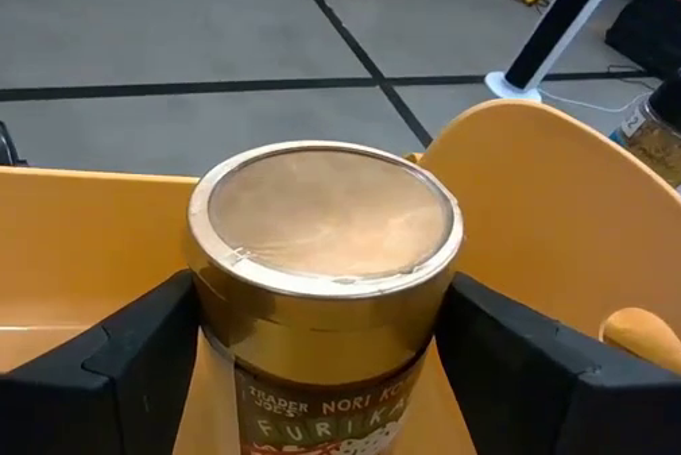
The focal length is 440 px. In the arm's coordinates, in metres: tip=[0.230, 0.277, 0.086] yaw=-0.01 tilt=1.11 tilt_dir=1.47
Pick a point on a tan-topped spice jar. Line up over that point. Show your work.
Tan-topped spice jar: at (318, 286)
Going straight down, the gripper lands at: (318, 292)
Gap right in the picture ≈ -0.008 m
Gap up in the picture ≈ -0.017 m
Picture right, in the arm's axes = (cos(yaw), sin(yaw)) = (cos(-0.01), sin(-0.01)) = (1.000, -0.010)
Picture up, in the arm's axes = (-sin(yaw), cos(yaw)) = (0.010, 1.000)
Move = gap right × picture right + gap up × picture up = -0.008 × (1.000, -0.010) + (-0.017) × (0.010, 1.000) = (-0.008, -0.017) m
Goal = tip + move = (0.230, 0.277) + (-0.008, -0.017) = (0.222, 0.260) m
Distance to move = √((-0.008)² + (-0.017)²) = 0.019 m
Already lined up (within 0.02 m)? 0.019 < 0.02, so yes
